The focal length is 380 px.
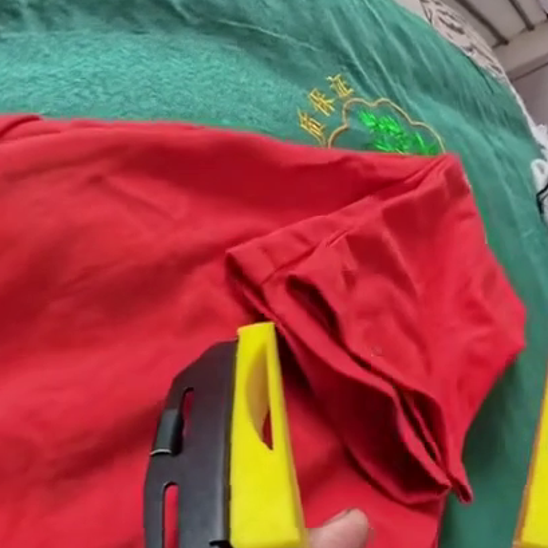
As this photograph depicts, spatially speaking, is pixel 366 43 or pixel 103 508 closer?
pixel 103 508

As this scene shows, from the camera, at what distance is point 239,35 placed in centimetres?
35.9

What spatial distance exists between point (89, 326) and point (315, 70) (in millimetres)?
375

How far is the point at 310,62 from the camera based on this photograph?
0.41 metres

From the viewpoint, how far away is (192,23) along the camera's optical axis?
328mm

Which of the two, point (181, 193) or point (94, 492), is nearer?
point (94, 492)

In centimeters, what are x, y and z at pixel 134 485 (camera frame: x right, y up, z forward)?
(-7.0, -8.9, 15.5)

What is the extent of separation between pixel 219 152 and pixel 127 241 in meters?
0.09

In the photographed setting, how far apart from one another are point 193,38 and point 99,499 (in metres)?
0.36

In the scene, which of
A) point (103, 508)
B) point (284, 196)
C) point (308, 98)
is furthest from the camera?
point (308, 98)

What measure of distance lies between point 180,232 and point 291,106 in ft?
0.72

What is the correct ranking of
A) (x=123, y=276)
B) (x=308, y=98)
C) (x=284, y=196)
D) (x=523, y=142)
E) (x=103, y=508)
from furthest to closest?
(x=523, y=142)
(x=308, y=98)
(x=284, y=196)
(x=123, y=276)
(x=103, y=508)

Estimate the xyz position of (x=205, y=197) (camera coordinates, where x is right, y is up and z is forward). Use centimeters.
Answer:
(-4.4, 4.7, 24.2)

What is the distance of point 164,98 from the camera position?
286 mm

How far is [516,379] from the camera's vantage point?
0.45 metres

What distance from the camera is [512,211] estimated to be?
679 mm

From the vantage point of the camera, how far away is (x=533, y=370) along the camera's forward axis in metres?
0.50

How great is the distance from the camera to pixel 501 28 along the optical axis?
2.26m

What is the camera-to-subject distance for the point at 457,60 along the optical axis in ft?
2.40

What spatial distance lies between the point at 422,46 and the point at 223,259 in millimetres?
652

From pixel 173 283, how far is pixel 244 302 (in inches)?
1.71

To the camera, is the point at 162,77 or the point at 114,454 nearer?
the point at 114,454

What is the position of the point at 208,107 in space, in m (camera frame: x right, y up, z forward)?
(-0.061, 0.135, 0.307)
